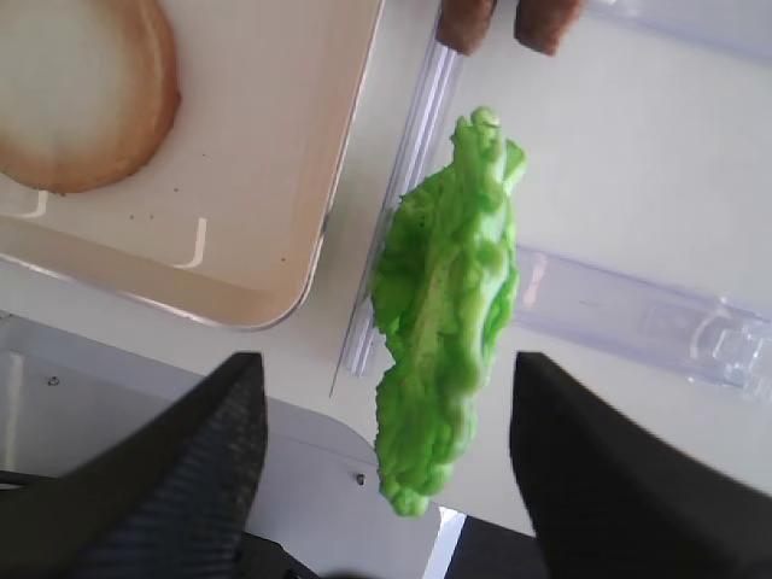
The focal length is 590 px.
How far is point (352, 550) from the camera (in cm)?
55.3
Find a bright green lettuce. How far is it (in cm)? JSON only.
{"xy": [446, 274], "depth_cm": 14.0}
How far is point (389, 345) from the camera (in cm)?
25.1
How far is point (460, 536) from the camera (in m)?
0.57
